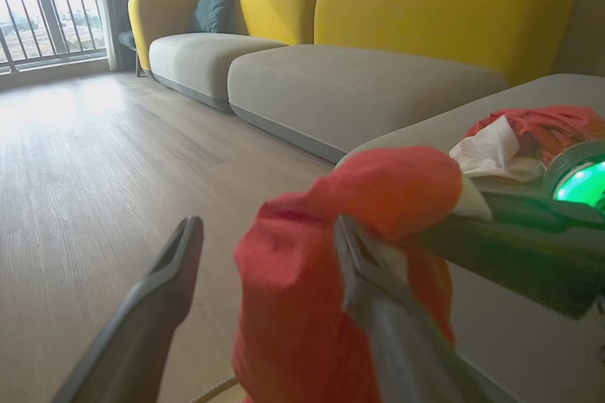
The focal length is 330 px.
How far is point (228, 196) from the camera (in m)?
1.15
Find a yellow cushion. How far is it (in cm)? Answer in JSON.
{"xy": [475, 17], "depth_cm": 119.3}
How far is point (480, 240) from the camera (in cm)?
11.9
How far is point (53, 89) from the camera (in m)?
2.62
